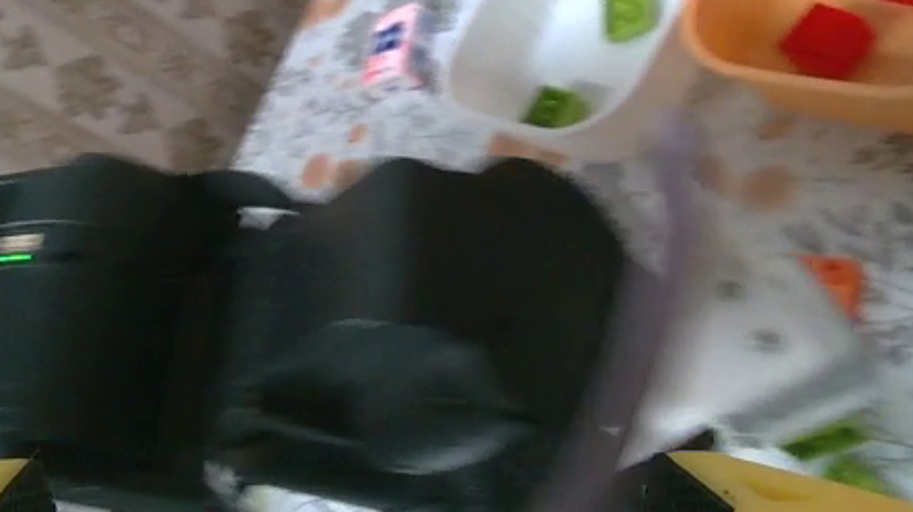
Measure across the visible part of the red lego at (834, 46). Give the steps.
True size ≈ 3.7 cm
Opposite edges: (802, 18), (856, 66)
Size in pixels = sqrt((856 - 802)^2 + (66 - 18)^2) = 72 px
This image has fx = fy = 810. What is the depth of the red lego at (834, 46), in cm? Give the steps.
Depth = focal length * true size / size in pixels = 810 * 3.7 / 72 = 41.6 cm
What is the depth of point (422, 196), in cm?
14.9
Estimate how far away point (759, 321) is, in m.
0.214
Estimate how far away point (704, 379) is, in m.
0.211
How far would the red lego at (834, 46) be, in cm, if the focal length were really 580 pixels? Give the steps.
Depth = focal length * true size / size in pixels = 580 * 3.7 / 72 = 29.8 cm
